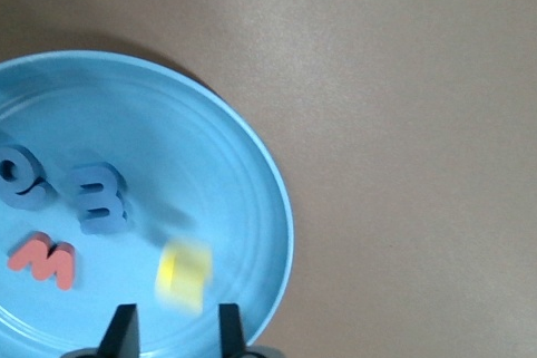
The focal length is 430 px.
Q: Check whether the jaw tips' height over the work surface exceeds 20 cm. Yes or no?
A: no
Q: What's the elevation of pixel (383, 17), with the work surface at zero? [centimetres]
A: 0.0
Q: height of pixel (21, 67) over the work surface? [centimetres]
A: 2.3
